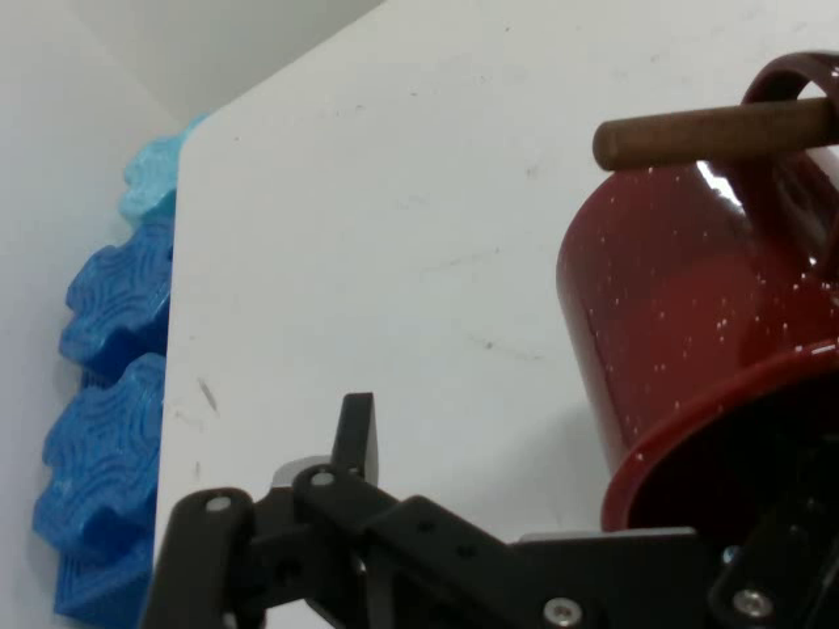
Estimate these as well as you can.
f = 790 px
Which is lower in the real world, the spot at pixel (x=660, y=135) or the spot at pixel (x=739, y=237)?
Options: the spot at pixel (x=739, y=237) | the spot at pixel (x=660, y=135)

the spot at pixel (x=739, y=237)

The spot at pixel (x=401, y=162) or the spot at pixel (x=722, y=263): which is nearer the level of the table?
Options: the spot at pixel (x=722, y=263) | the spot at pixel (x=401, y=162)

the spot at pixel (x=401, y=162)

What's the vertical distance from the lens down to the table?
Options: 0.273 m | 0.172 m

0.273 m

